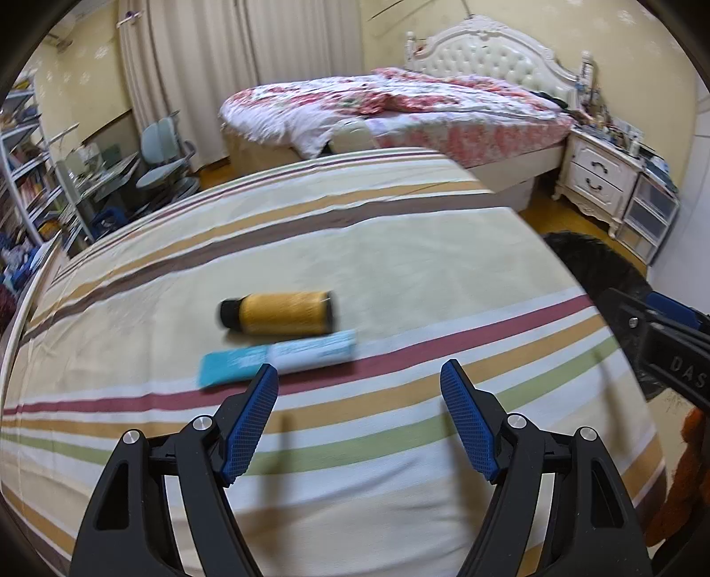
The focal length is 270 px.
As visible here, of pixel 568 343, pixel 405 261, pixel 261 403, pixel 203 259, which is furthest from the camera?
pixel 203 259

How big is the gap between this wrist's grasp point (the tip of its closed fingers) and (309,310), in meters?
0.04

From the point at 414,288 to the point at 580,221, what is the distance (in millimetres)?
1862

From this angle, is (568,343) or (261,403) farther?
(568,343)

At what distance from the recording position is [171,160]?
171.7 centimetres

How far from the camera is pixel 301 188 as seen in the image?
285 mm

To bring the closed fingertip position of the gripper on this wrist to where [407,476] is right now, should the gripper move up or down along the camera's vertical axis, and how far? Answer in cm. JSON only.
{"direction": "down", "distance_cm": 4.4}

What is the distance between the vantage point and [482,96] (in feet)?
2.99

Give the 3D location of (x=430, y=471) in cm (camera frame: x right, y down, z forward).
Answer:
(3.2, 7.8, 10.1)

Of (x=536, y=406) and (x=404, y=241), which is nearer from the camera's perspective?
(x=536, y=406)

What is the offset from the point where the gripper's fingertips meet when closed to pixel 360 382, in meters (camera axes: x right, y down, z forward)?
(0.001, 0.008, 0.004)

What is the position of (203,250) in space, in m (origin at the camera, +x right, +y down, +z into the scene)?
(-0.147, -0.045, 0.226)

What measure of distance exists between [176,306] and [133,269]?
12.5 cm

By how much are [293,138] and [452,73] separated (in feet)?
7.47

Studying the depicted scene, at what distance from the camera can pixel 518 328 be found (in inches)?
5.80

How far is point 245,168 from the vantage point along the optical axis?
1611mm

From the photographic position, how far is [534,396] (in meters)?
0.12

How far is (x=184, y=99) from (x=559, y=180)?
3.15 m

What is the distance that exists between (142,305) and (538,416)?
304 millimetres

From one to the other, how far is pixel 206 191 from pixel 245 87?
2.58 m

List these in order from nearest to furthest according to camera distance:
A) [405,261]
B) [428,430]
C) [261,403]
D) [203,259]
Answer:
[261,403]
[428,430]
[405,261]
[203,259]

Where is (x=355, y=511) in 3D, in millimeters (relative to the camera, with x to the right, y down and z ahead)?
(-1, 93, 92)

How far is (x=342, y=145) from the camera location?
0.50 m

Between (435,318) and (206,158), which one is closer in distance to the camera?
(435,318)

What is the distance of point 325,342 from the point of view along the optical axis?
138 millimetres

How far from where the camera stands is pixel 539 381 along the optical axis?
12.3 cm

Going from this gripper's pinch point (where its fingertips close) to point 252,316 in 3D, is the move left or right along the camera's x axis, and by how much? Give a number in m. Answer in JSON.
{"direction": "left", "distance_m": 0.059}
